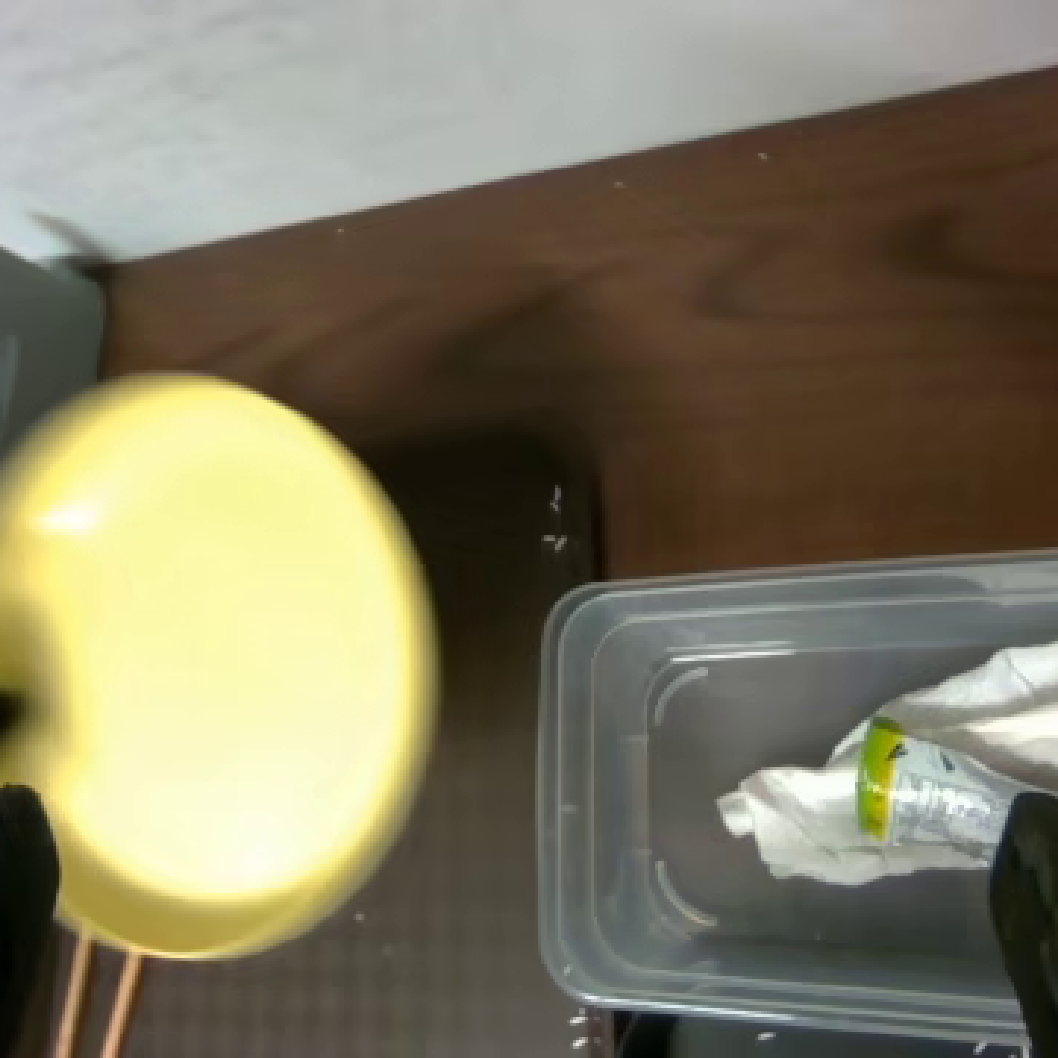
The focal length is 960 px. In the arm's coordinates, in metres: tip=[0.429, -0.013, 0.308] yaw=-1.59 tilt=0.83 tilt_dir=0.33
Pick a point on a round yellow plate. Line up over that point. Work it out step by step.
Round yellow plate: pixel (189, 598)
Spot straight below the gripper: (791, 867)
Gap right in the picture ~ -0.170 m
Gap up in the picture ~ 0.082 m
Picture right, in the arm's axes = (cos(yaw), sin(yaw)) = (cos(-1.59), sin(-1.59)) = (-0.019, -1.000)
Picture up, in the arm's axes = (-sin(yaw), cos(yaw)) = (1.000, -0.019)
Move = gap right * picture right + gap up * picture up = -0.170 * (-0.019, -1.000) + 0.082 * (1.000, -0.019) = (0.085, 0.168) m
Target = tip + move = (0.429, -0.013) + (0.085, 0.168) = (0.514, 0.155) m
Distance to move = sqrt(0.085**2 + 0.168**2) = 0.188 m
Lined up to begin with (within 0.02 m)? 0.188 >= 0.02, so no
